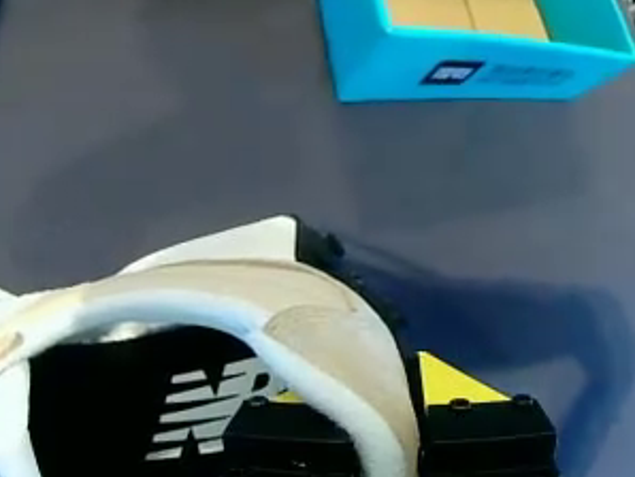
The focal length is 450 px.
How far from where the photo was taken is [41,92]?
1.253 feet

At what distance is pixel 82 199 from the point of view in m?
0.384

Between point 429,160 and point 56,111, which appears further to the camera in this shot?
point 429,160

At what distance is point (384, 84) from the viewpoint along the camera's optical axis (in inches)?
16.94

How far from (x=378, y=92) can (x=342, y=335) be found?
40.0 cm

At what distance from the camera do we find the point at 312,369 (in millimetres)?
89

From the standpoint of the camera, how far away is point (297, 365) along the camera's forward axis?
90mm

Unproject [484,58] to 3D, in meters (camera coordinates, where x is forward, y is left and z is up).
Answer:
(0.393, -0.161, 0.177)

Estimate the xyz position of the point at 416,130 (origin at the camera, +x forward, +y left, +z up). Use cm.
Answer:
(48.4, -11.0, 12.0)

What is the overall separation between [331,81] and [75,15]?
0.304 metres

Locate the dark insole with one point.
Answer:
(160, 416)

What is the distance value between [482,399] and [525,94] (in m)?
0.527

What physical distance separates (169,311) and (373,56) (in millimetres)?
328

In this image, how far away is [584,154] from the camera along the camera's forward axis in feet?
1.810

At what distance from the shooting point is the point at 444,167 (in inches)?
19.09

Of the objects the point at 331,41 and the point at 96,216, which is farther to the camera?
the point at 331,41

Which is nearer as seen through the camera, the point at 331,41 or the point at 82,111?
the point at 82,111

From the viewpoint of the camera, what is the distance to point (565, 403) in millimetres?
484
